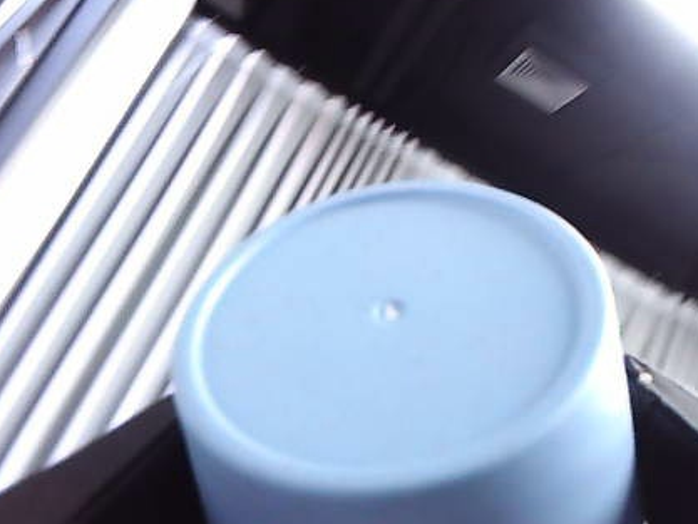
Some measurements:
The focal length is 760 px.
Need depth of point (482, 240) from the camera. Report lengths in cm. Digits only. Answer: 10.1
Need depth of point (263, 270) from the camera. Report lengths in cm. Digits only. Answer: 10.5
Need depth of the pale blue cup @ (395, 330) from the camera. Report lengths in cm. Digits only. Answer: 9.4
